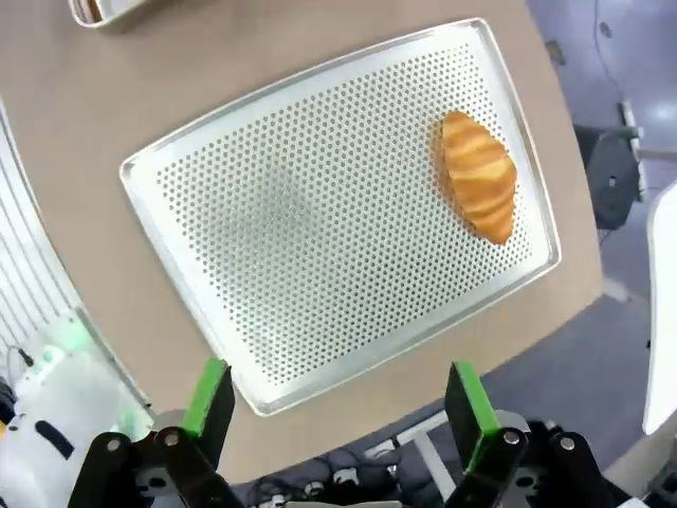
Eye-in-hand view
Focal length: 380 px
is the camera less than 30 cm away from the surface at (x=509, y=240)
No.
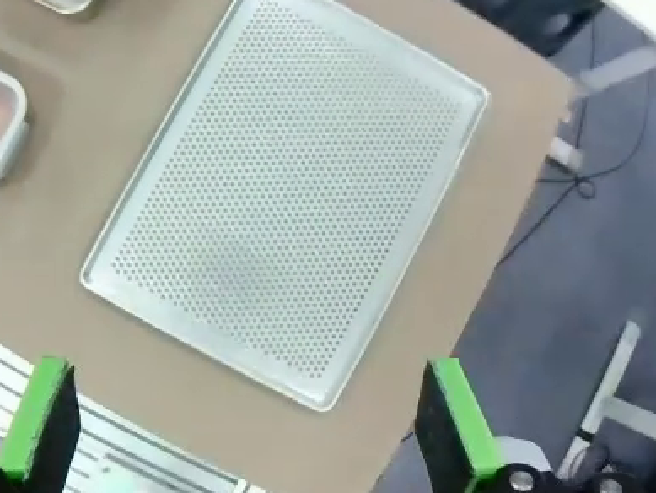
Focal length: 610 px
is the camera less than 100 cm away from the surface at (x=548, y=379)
No.
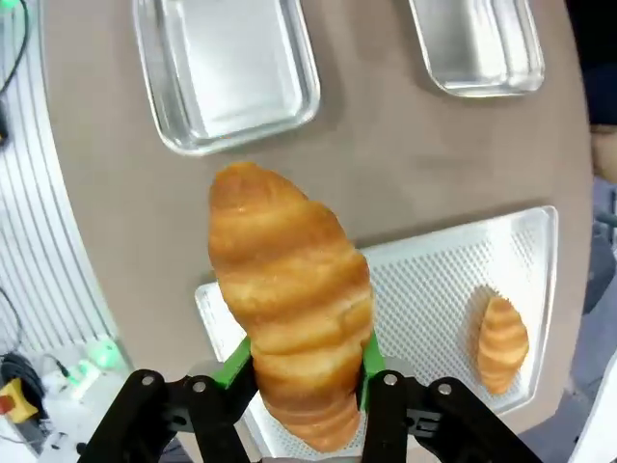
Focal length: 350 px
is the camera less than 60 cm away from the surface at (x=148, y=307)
Yes.
